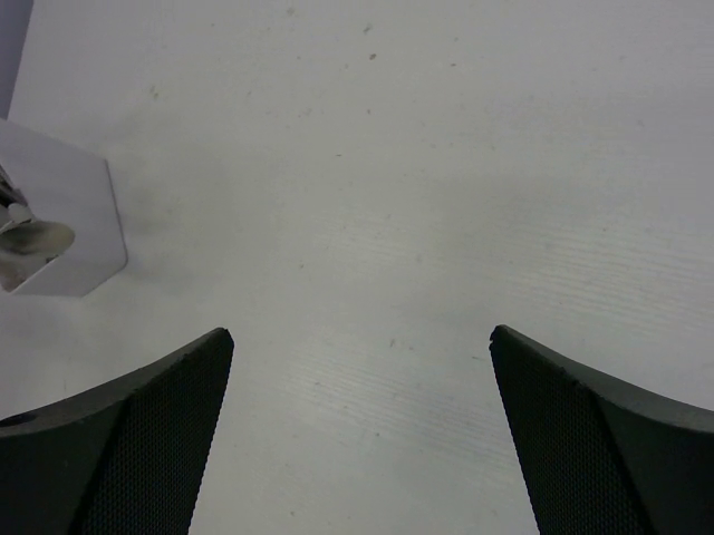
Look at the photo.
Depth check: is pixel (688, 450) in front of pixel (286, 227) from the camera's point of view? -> Yep
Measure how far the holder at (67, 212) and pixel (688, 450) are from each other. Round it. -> 50 cm
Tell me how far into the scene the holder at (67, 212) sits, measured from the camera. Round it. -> 42 cm from the camera.
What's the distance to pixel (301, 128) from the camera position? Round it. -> 38 cm from the camera.
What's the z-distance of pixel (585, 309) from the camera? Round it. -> The depth is 27 cm.
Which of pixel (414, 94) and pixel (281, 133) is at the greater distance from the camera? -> Pixel (281, 133) is the more distant one.
